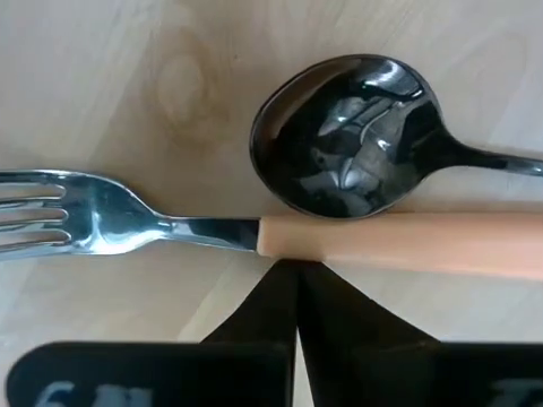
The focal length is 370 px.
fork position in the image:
<174, 231>
